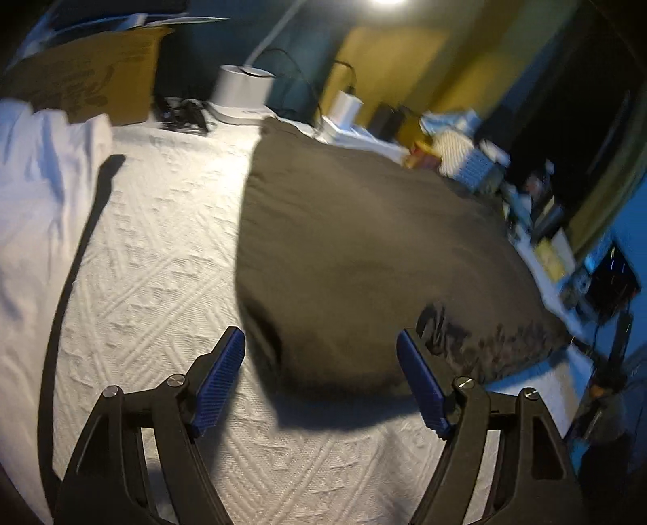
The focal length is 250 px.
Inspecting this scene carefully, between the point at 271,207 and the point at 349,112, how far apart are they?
265 millimetres

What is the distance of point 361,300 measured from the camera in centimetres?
16.7

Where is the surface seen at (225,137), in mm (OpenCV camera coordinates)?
(-115, -157, 254)

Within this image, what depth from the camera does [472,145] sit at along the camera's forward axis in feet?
1.145

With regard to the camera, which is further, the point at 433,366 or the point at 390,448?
the point at 390,448

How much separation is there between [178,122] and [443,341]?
35.8cm

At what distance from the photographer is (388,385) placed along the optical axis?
132mm

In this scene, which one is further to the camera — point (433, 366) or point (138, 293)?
point (138, 293)

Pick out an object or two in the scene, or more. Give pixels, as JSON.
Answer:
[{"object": "white cloth", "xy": [37, 194]}]

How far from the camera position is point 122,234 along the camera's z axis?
0.129 metres

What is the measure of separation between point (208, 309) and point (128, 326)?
49mm

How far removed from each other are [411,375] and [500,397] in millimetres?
40

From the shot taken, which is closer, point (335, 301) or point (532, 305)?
point (335, 301)

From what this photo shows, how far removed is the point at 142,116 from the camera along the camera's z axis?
209 mm

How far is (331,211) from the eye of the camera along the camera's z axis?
0.720 ft

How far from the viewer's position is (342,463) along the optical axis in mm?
102

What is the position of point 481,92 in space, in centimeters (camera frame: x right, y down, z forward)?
(30.7, -33.7, 31.2)

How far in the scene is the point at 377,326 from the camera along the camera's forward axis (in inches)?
6.15
